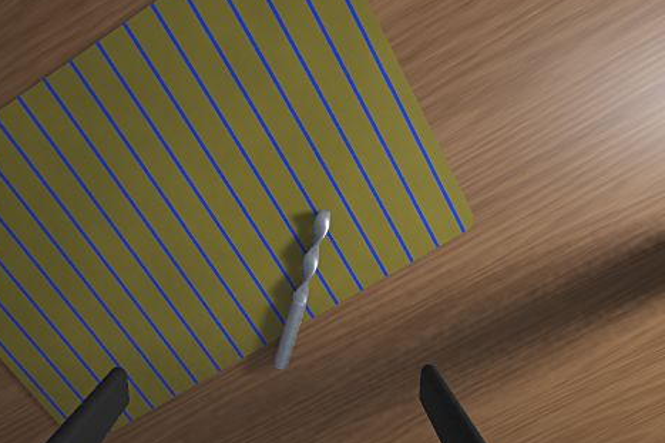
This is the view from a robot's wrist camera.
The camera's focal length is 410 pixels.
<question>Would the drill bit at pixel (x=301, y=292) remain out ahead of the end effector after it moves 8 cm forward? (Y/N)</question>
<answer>Y.</answer>
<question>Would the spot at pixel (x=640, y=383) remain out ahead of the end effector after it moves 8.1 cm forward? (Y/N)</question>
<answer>Y.</answer>
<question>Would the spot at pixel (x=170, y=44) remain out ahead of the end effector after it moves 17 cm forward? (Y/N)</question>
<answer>N.</answer>
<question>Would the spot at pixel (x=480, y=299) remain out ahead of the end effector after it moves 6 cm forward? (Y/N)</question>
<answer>Y.</answer>
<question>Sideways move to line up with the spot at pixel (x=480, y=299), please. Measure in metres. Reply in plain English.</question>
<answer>I need to move sideways to line up with the spot at pixel (x=480, y=299), and the move is 0.134 m to the right.</answer>
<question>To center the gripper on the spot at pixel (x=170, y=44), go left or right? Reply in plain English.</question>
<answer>Horizontally, the spot at pixel (x=170, y=44) is offset from the gripper to the left.</answer>
